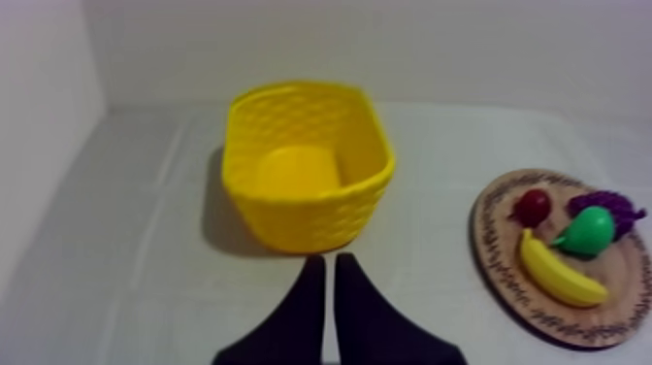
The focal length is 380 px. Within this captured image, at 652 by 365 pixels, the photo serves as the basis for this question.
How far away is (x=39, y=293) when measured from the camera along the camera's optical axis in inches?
14.37

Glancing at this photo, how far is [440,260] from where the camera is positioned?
44.7 centimetres

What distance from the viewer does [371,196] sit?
39.3 centimetres

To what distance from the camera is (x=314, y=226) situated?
1.304 ft

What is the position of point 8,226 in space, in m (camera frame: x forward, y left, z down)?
(0.382, 0.443, 0.057)

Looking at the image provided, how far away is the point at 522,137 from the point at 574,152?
124 millimetres

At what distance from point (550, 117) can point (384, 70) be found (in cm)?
40.9

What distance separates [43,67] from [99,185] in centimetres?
22.1

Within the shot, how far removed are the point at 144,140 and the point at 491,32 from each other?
0.681 m

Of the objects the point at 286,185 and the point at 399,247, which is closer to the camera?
the point at 399,247

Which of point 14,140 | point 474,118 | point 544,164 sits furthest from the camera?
point 474,118

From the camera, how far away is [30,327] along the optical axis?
0.327m

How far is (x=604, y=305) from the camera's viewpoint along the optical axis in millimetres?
382

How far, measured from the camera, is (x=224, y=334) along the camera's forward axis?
0.360 meters

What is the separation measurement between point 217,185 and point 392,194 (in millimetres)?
253

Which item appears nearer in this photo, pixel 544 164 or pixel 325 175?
pixel 325 175

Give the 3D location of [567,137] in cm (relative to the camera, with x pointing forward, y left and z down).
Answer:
(68.4, -52.1, -10.4)

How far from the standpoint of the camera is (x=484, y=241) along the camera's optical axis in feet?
1.514

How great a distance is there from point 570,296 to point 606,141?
0.525 meters

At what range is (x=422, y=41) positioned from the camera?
64.7cm

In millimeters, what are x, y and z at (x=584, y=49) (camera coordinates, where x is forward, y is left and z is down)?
(640, -569, -300)

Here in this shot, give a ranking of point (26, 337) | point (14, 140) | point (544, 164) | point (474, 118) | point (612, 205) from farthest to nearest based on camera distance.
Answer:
point (474, 118) → point (544, 164) → point (612, 205) → point (14, 140) → point (26, 337)

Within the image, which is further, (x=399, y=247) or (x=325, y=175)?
(x=325, y=175)
